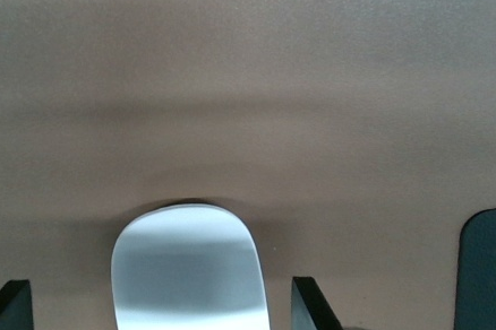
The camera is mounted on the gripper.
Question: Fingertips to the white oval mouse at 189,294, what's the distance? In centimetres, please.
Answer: 1.4 centimetres

